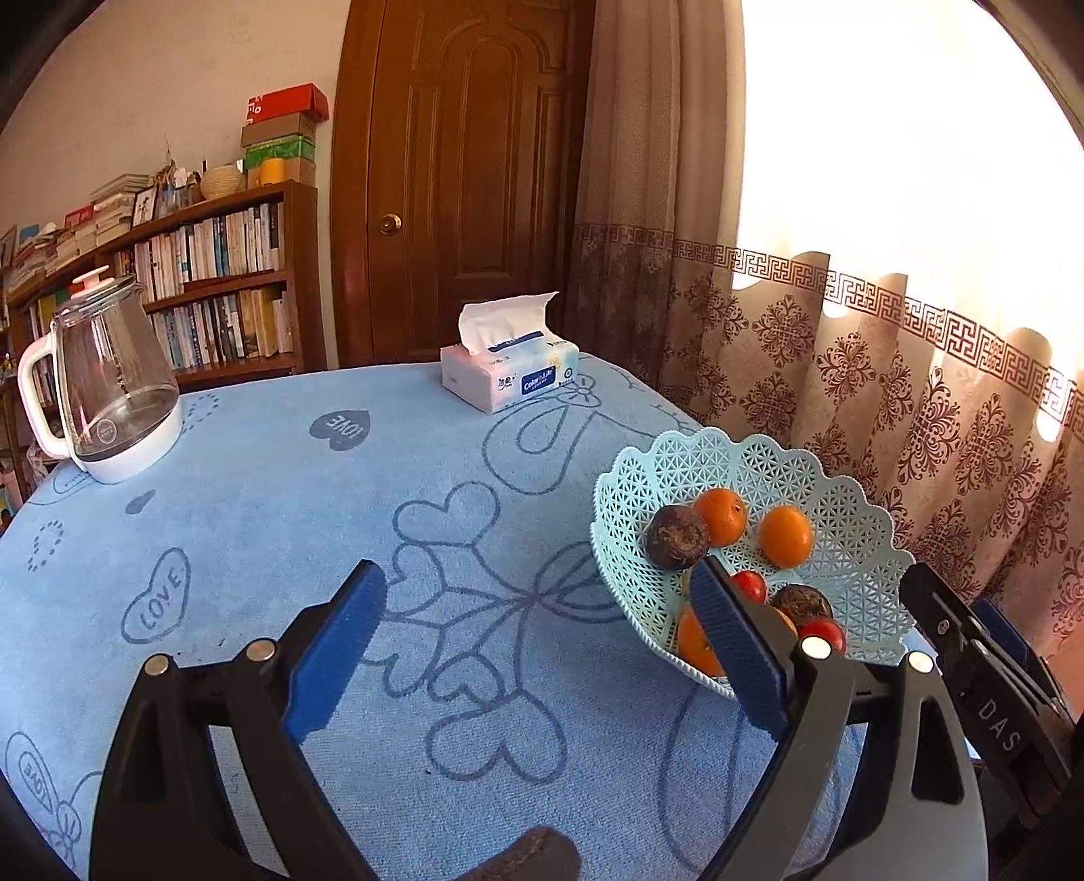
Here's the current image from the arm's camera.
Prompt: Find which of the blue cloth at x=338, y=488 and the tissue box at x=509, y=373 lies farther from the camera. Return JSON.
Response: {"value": "tissue box"}

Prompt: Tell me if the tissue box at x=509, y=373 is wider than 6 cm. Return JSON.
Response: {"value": true}

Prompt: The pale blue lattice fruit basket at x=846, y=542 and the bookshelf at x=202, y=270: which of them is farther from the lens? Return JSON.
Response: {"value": "bookshelf"}

